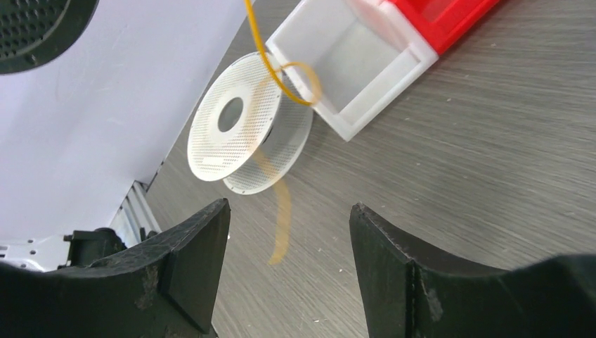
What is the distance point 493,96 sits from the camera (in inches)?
10.71

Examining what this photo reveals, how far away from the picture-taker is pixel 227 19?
714 millimetres

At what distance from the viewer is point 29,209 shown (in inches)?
25.00

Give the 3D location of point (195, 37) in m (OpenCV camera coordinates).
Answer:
(-0.226, -0.309, 0.693)

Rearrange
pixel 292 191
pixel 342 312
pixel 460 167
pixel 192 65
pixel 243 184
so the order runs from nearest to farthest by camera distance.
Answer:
pixel 460 167
pixel 342 312
pixel 292 191
pixel 243 184
pixel 192 65

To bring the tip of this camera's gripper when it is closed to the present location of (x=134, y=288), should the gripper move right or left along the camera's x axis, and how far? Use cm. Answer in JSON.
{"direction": "left", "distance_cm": 3.0}

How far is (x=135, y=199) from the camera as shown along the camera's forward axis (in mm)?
707

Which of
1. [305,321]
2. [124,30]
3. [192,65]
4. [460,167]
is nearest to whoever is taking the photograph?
[460,167]

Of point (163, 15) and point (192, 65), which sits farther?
point (192, 65)

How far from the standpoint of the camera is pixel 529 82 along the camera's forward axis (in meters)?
0.26

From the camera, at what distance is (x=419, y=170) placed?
29.3cm

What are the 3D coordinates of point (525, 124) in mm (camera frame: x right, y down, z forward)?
(190, -39, 247)

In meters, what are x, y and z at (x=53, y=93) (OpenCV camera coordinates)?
(-0.466, -0.154, 0.582)

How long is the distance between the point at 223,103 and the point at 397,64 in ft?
0.85

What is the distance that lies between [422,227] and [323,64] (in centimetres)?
26.9

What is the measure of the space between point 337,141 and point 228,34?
1.551ft

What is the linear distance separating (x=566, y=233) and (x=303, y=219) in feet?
0.78

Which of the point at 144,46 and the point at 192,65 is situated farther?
the point at 192,65

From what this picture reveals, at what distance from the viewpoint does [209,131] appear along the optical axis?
450 mm

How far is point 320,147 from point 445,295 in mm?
335

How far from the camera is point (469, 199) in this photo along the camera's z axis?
0.26 m

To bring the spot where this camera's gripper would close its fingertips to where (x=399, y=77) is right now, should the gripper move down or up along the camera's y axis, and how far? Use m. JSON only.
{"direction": "up", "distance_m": 0.113}

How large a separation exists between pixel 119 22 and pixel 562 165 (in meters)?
0.72

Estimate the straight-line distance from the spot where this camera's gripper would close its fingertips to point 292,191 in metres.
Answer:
0.24

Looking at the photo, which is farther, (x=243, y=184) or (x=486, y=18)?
(x=243, y=184)

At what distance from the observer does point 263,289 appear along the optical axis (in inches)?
14.48

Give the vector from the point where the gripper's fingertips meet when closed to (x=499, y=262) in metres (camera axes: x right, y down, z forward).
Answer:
(0.158, 0.050, 0.078)
